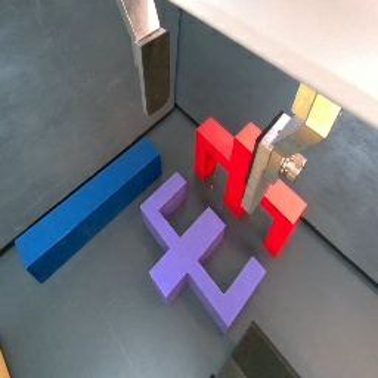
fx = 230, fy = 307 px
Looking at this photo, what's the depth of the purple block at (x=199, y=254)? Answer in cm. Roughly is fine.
28 centimeters
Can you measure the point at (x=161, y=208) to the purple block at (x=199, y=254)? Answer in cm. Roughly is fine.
7 centimeters
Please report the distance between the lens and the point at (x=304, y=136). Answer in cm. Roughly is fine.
10 centimeters
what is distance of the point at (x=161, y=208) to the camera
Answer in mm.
310 millimeters
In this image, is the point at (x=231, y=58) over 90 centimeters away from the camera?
no
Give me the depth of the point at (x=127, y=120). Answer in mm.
386 millimeters
